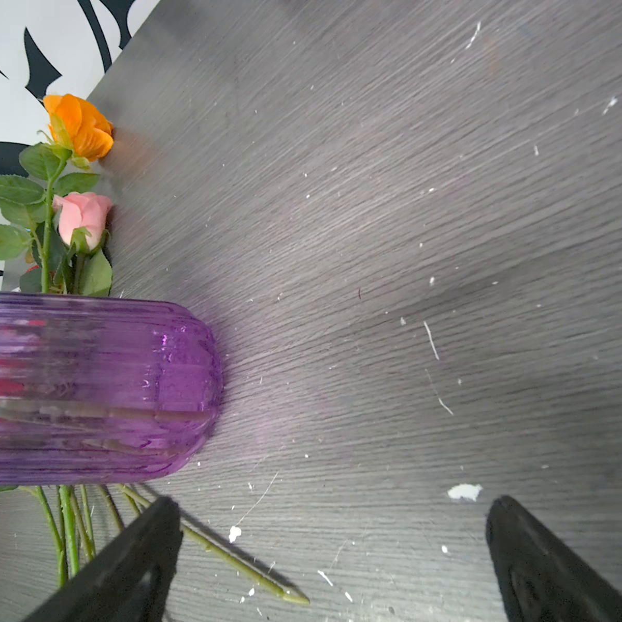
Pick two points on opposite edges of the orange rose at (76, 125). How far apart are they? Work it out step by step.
True size: about 5.9 cm
Opposite edges: (56, 145), (95, 107)
Size in pixels = sqrt((95 - 56)^2 + (145 - 107)^2) = 54 px
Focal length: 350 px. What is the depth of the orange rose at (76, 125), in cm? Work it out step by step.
Distance = focal length * true size / size in pixels = 350 * 5.9 / 54 = 38.2 cm
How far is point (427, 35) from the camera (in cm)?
17.9
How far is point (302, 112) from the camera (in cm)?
22.6
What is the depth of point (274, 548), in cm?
18.1
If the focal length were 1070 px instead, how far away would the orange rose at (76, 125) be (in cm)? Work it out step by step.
Distance = focal length * true size / size in pixels = 1070 * 5.9 / 54 = 116.9 cm
